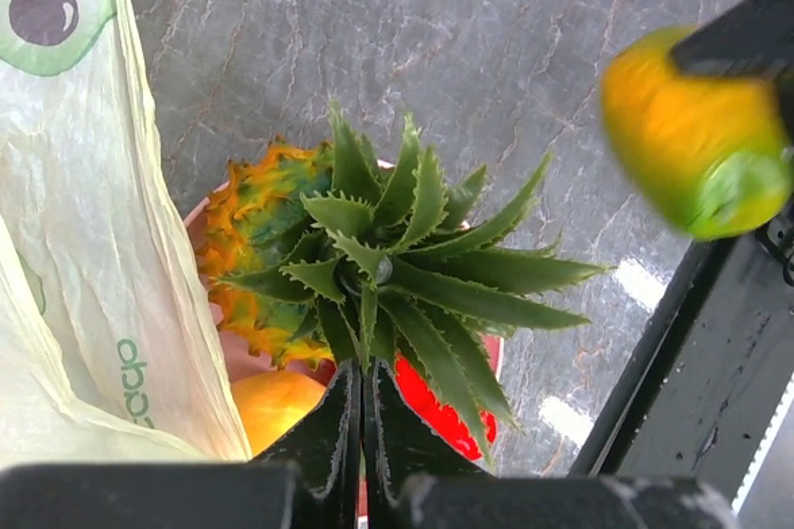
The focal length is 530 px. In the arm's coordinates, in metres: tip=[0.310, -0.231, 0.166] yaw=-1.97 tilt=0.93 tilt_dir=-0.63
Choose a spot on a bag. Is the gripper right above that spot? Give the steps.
Bag: pixel (39, 57)
Where the gripper would land: (286, 343)
Error right in the image ≈ -0.097 m
Error up in the image ≈ 0.104 m
Image right, in the arm's axes = (cos(yaw), sin(yaw)) = (cos(-1.97), sin(-1.97)) = (-0.389, -0.921)
Image up, in the arm's axes = (-sin(yaw), cos(yaw)) = (0.921, -0.389)
Move = error right × image right + error up × image up = -0.097 × (-0.389, -0.921) + 0.104 × (0.921, -0.389) = (0.134, 0.049) m
Target = tip + move = (0.310, -0.231) + (0.134, 0.049) = (0.444, -0.182) m
Distance to move = √(0.134² + 0.049²) = 0.143 m
Lined up (within 0.02 m)? 0.143 ≥ 0.02, so no
